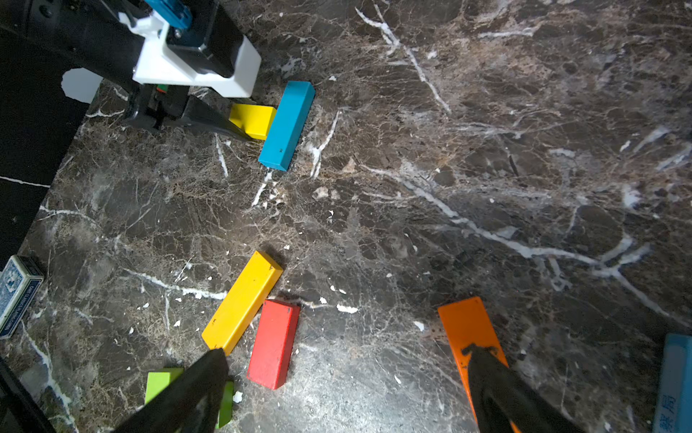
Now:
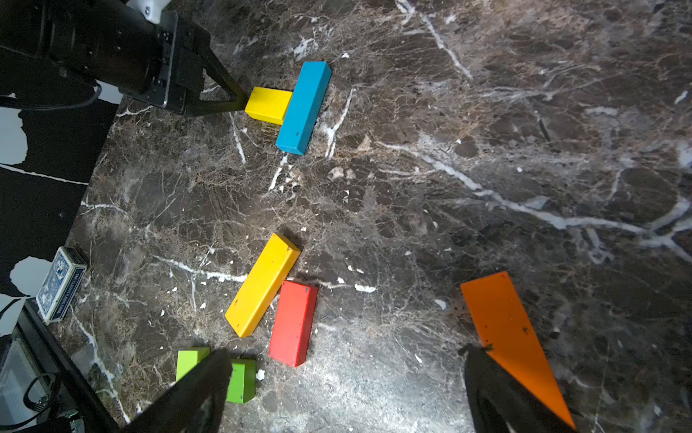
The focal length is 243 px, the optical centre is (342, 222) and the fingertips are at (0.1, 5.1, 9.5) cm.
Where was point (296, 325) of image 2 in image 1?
[277, 345]
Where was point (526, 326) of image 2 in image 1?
[497, 348]
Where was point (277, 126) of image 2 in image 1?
[262, 142]
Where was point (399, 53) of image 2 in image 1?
[383, 82]
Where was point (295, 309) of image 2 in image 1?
[276, 328]
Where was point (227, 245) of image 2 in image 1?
[206, 260]
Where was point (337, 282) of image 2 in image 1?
[320, 302]
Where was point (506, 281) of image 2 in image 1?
[479, 305]
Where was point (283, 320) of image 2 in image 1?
[264, 340]
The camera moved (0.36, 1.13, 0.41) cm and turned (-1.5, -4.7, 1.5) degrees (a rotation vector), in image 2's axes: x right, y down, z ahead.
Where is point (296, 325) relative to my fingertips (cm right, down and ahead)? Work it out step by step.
Same point in image 1: (277, 345)
Lens distortion: small
With the camera's turn undone = (277, 345) rotated by (1.5, 4.7, -1.5) degrees = (302, 336)
Disparity in y = 336 - 325 = 11 px
Pixels from centre = 336 - 222 = 114 px
Depth = (focal length * move down - pixels from centre * move ahead) / disparity = (243 * 1.13 - 114 * 0.41) / 11 = (274.59 - 46.74) / 11 = 227.85 / 11 = 20.7 cm
Right of the camera: about -3.9 cm
Down from the camera: about 8.2 cm
Offset = (right, down, depth) - fingertips = (-3.9, 8.2, 20.7) - (0.1, 5.1, 9.5) = (-4.0, 3.1, 11.2) cm
If I closed now, would that point be between the fingertips? no
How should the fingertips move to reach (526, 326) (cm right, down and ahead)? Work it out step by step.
Same point in image 1: (497, 348)
Lens distortion: small, but non-square pixels can throw off triangulation
Estimated depth: about 14.2 cm
Right of the camera: about 10.8 cm
Down from the camera: about 5.7 cm
Offset = (right, down, depth) - fingertips = (10.8, 5.7, 14.2) - (0.1, 5.1, 9.5) = (10.7, 0.6, 4.7) cm
If I closed now, would that point be between the fingertips? no
